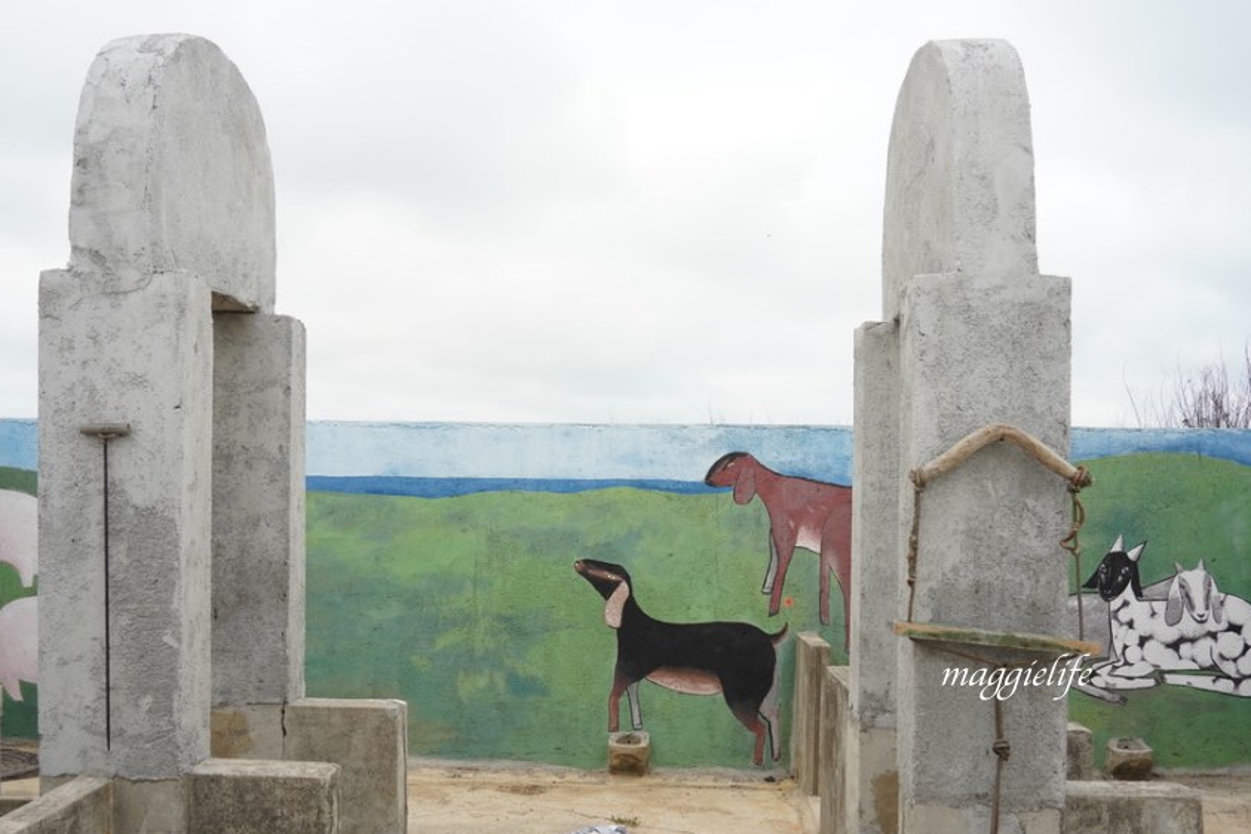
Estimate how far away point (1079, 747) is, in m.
5.789
